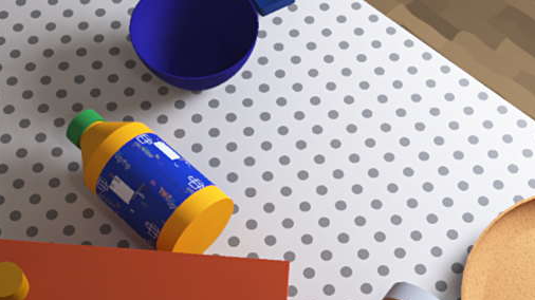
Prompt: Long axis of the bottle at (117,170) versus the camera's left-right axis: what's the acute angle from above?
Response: Around 44 degrees

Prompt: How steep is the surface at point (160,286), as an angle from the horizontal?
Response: Around 0 degrees

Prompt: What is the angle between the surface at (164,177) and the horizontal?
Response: Around 4 degrees

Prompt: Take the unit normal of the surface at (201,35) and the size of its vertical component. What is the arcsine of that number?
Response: Around 37 degrees

